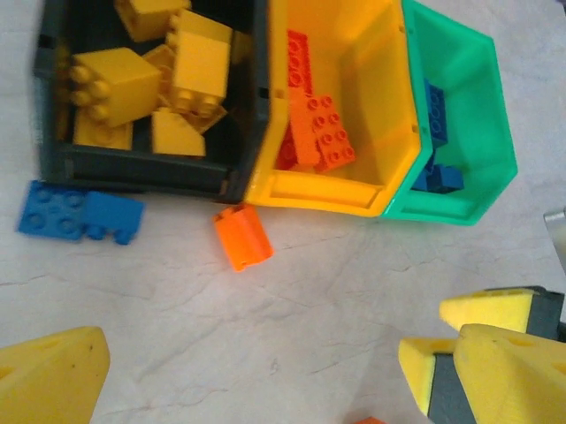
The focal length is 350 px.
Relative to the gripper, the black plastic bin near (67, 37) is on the left.
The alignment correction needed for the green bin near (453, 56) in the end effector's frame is 18.0 centimeters to the right and 6.2 centimeters up.
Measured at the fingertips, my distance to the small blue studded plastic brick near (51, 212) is 17.3 centimeters.
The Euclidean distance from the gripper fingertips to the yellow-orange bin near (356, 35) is 32.0 centimeters.
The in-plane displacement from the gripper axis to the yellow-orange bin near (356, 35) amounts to 7.5 centimeters to the right and 8.0 centimeters up.
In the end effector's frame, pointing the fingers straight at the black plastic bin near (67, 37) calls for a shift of 11.3 centimeters to the left and 7.6 centimeters up.
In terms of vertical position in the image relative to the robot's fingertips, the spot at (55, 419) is further down.
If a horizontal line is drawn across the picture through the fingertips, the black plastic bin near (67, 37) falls above it.
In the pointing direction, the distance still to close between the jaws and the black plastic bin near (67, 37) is 13.9 centimeters.
